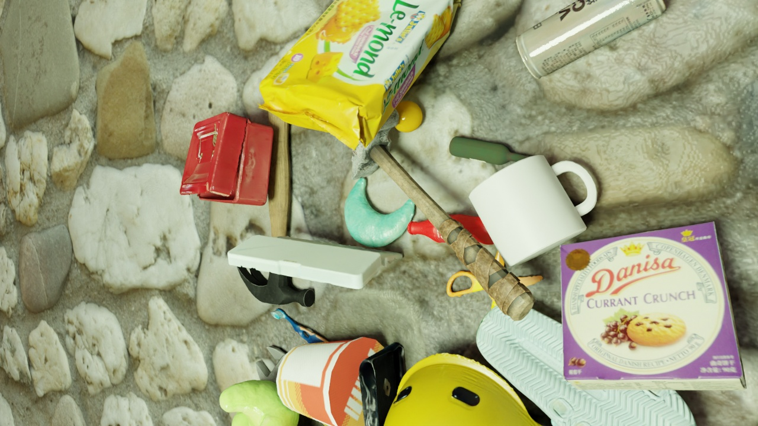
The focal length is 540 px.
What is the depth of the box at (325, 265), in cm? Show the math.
Opposite edges: (230, 250), (382, 271)
Real size parallel to the image plane ≈ 20.2 cm
Apparent size = √((382 - 230)² + (271 - 250)²) = 153 px
Depth = focal length · real size / apparent size = 540 · 20.2 / 153 = 71.3 cm
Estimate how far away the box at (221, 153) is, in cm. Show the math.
Opposite edges: (186, 159), (271, 158)
Real size parallel to the image plane ≈ 13.1 cm
Apparent size = √((271 - 186)² + (159 - 158)²) = 85 px
Depth = focal length · real size / apparent size = 540 · 13.1 / 85 = 83.2 cm
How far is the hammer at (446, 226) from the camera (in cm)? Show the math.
Opposite edges: (373, 138), (533, 305)
Real size parallel to the image plane ≈ 26.8 cm
Apparent size = √((533 - 373)² + (305 - 138)²) = 231 px
Depth = focal length · real size / apparent size = 540 · 26.8 / 231 = 62.6 cm
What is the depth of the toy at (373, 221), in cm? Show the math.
Opposite edges: (345, 200), (406, 230)
Real size parallel to the image plane ≈ 9.3 cm
Apparent size = √((406 - 345)² + (230 - 200)²) = 68 px
Depth = focal length · real size / apparent size = 540 · 9.3 / 68 = 73.9 cm
